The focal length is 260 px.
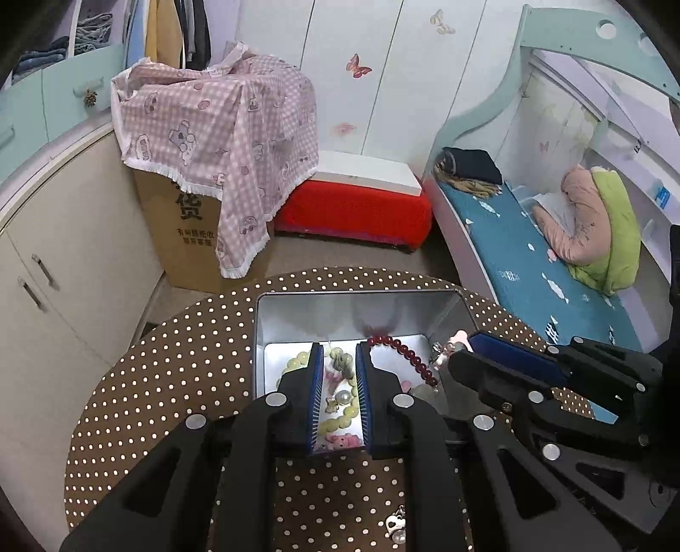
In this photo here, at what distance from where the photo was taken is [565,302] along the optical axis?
773 millimetres

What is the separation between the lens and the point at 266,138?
2.167ft

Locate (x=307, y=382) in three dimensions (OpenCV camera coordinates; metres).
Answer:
(-0.012, 0.036, 0.092)

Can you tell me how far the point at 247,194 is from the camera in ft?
2.077

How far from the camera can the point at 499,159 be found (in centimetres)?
126.2

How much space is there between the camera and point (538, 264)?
0.896 metres

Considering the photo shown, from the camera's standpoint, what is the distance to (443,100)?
3.468 feet

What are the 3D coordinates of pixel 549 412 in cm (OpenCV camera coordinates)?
(8.3, 5.1, 7.0)

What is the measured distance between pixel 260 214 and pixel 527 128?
158.2 centimetres

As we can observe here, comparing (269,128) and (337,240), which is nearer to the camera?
(269,128)

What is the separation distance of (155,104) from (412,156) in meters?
1.291

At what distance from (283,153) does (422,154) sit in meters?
0.864

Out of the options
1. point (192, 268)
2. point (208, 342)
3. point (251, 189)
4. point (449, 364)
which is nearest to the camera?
point (449, 364)

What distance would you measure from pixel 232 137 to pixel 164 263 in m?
0.686

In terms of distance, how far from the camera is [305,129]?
1.019 m

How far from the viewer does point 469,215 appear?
1.013 meters

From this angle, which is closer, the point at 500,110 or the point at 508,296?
the point at 508,296

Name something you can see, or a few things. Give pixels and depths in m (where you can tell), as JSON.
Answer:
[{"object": "red stool", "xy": [353, 212], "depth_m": 1.221}, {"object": "blue sheet", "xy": [531, 263], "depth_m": 0.883}, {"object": "dark red bead bracelet", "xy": [408, 355]}, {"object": "pale green bead bracelet", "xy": [344, 418]}, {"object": "open silver tin", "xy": [272, 323], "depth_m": 0.177}, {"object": "brown dotted table", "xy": [170, 374], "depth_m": 0.170}]
